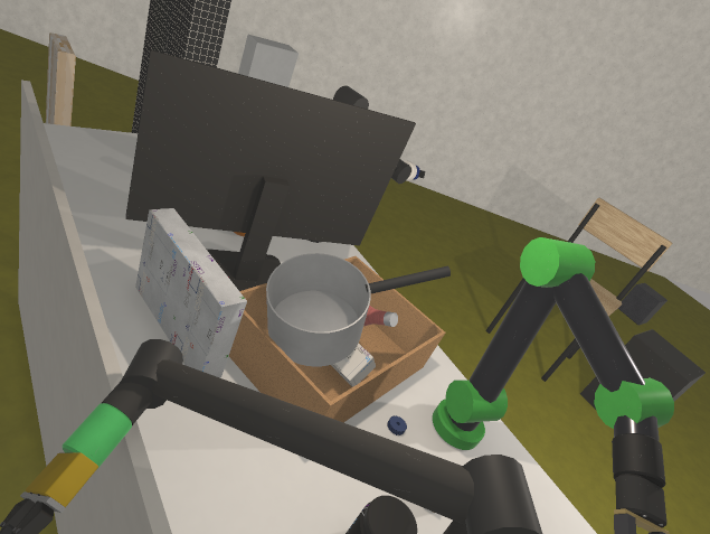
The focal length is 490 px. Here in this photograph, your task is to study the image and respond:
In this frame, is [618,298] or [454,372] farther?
[618,298]

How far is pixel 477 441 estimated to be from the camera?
102.2 cm

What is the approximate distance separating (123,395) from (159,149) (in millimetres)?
497

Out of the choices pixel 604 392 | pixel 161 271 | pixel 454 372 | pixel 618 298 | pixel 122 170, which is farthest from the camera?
pixel 618 298

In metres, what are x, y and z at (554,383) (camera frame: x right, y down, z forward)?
(1.059, 0.619, 2.622)

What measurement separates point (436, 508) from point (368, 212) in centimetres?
83.4

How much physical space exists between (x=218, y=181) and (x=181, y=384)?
512 millimetres

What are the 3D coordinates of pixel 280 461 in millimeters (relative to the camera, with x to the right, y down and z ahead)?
(-129, 336, 850)

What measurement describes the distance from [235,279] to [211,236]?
0.608 feet

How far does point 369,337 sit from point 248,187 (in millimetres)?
456

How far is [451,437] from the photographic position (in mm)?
1015

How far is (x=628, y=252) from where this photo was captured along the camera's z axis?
2.579 m

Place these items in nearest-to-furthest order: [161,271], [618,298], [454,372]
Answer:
[161,271] → [454,372] → [618,298]

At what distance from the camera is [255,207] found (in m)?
1.083

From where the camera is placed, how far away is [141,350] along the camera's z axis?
2.292 feet

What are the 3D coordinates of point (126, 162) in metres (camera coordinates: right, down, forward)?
(-0.662, -0.302, 1.429)

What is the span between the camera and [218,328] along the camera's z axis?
84.2 cm

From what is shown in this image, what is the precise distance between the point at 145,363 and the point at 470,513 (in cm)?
45.9

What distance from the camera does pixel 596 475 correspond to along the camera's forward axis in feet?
7.148

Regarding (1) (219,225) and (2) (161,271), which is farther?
(1) (219,225)

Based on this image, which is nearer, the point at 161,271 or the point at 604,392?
the point at 604,392

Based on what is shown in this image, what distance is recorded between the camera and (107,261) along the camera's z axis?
3.546 feet

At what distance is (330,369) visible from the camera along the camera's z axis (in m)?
1.067
